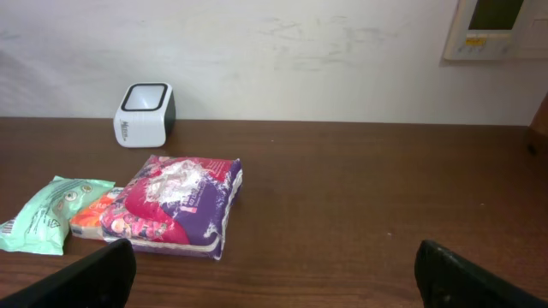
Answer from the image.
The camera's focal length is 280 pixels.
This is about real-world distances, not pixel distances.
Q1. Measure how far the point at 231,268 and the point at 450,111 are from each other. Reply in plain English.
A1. My estimate is 573 mm.

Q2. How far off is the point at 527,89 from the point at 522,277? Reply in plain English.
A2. It's about 472 mm.

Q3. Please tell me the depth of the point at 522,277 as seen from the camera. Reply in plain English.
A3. 281 mm from the camera.

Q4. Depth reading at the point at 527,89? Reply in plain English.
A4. It's 567 mm away.

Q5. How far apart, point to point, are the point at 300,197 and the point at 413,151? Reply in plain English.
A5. Approximately 258 mm.

